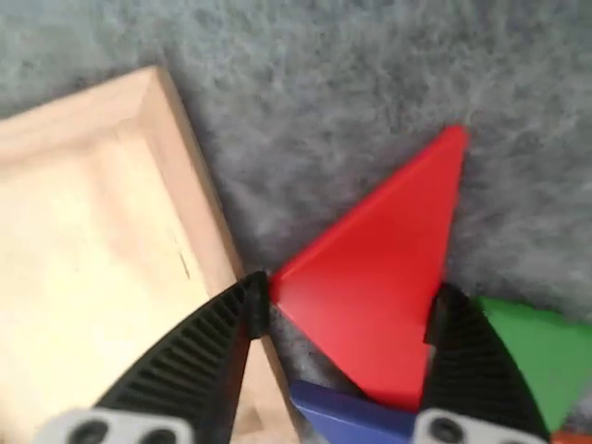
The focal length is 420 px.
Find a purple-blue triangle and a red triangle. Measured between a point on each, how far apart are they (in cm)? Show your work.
Purple-blue triangle: pixel (348, 420), depth ≈ 12.5 cm
Red triangle: pixel (358, 290), depth ≈ 11.4 cm
Gap across the image ≈ 4.0 cm
Depth gap = 12.5 - 11.4 = 1.1 cm
Straight-line distance = √(gap across the image² + depth gap²) = √(4.0² + 1.1²) = 4.1 cm
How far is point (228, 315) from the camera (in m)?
0.10
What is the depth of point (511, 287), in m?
0.12
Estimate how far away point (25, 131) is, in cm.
11.1
